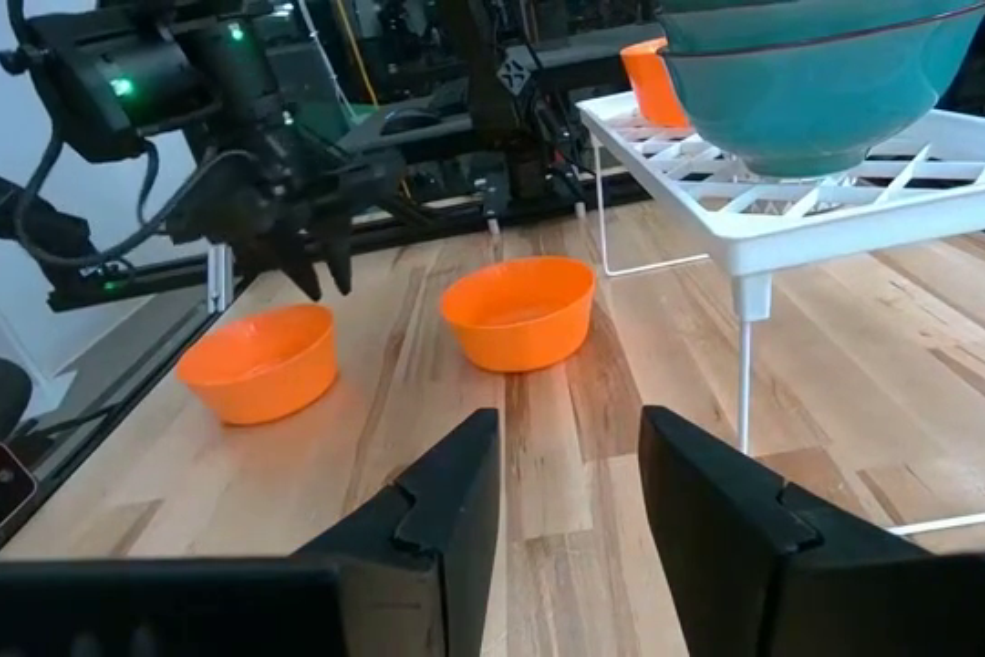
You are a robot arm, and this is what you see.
<question>how far ahead of the gripper tips is the table bowl at (798, 103) along its axis
I need it in inches. No need to be exact. Format: JSON</question>
<answer>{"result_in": 5}</answer>
<question>Estimate the sideways and vertical offset of the table bowl at (798, 103) from the gripper's line of sight. I need it in inches. No need to be exact. Format: JSON Count left and up as positive.</question>
<answer>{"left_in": -3, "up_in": 2}</answer>
